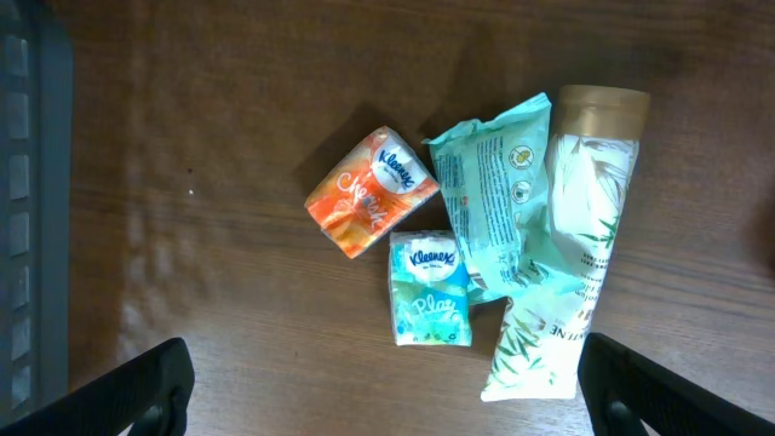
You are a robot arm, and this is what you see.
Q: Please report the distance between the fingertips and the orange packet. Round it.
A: roughly 0.16 m
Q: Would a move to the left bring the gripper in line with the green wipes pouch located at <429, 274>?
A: no
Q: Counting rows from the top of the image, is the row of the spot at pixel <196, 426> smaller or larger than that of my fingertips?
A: The row number is larger for the spot at pixel <196, 426>.
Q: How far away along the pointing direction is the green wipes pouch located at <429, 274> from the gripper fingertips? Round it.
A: Around 0.14 m to go.
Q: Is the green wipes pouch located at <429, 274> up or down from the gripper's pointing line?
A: It's down.
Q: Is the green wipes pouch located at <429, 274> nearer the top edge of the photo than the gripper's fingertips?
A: Yes.
